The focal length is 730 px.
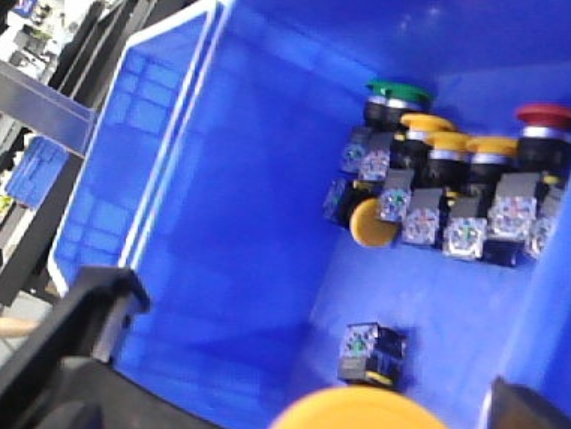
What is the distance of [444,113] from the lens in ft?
1.698

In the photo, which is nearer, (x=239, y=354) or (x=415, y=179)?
(x=415, y=179)

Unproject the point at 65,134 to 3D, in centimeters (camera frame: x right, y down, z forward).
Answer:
(-26.8, -9.7, 90.4)

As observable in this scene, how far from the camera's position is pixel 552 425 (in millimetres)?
97

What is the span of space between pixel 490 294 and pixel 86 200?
0.571 m

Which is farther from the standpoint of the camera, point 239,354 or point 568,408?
point 239,354

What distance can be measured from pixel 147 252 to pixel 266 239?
92 millimetres

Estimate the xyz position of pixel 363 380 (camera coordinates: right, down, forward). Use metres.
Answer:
(0.049, 0.104, 0.458)

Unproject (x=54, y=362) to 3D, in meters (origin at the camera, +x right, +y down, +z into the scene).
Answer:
(-0.063, 0.040, 0.199)

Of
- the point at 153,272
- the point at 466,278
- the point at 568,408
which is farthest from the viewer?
the point at 153,272

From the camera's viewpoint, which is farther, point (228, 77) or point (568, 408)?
point (228, 77)

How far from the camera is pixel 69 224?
855 mm

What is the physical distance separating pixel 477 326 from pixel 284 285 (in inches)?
7.80

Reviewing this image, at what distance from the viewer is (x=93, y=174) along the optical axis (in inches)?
34.09

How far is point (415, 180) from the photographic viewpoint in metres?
0.477

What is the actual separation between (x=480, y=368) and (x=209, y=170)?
25.0 cm

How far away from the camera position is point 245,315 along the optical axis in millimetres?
570

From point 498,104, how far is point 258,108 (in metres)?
0.178

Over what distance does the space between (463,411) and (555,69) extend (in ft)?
0.674

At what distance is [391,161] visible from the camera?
505 millimetres

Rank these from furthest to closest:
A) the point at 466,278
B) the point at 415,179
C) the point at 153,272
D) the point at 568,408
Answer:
the point at 153,272 > the point at 415,179 > the point at 466,278 > the point at 568,408

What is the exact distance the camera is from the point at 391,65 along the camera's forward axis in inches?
21.71

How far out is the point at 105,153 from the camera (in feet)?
2.856
